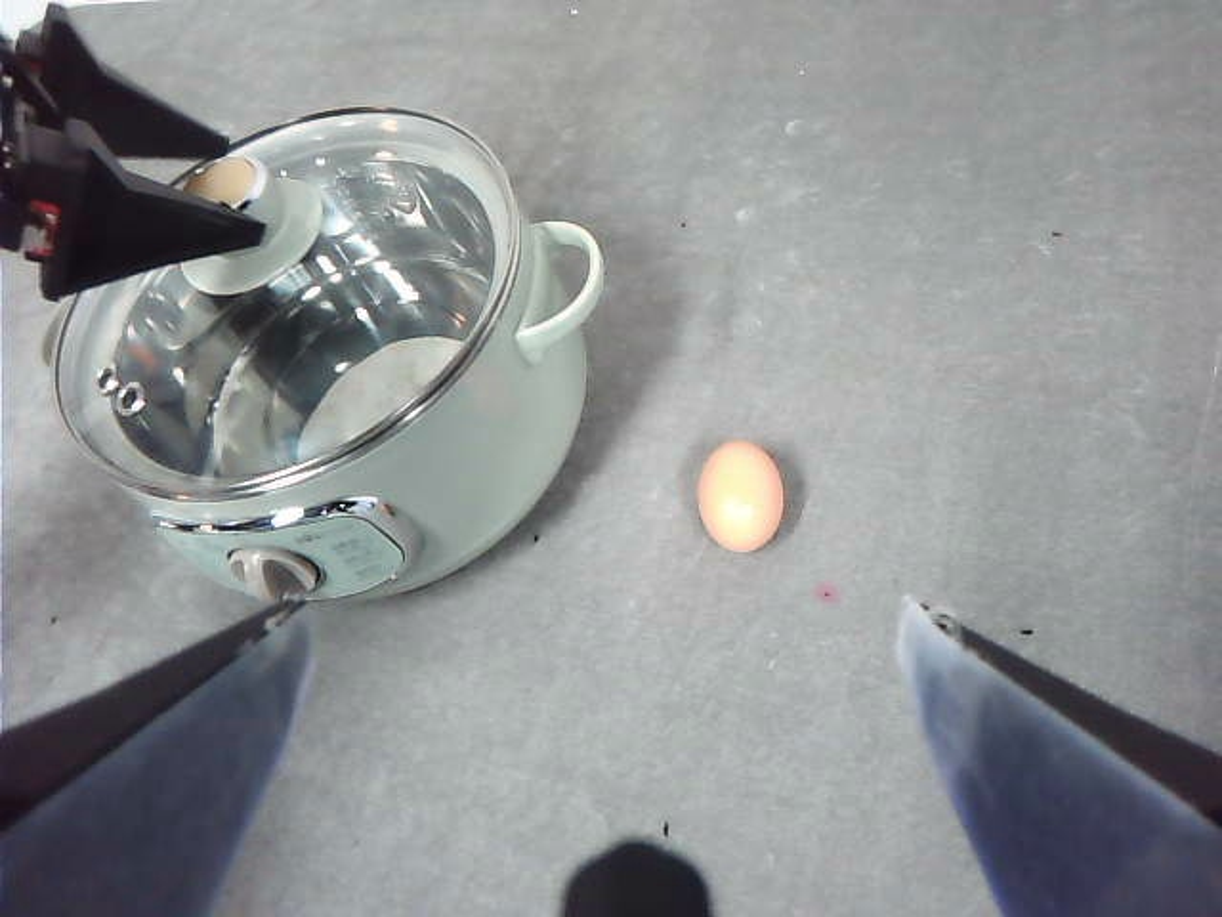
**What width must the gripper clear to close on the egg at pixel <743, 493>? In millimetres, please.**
44 mm, roughly.

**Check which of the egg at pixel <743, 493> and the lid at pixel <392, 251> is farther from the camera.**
Farther: the lid

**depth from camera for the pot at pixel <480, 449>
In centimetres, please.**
About 39.7 cm.

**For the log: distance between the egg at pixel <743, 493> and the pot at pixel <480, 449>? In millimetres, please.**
Around 128 mm, point to point.

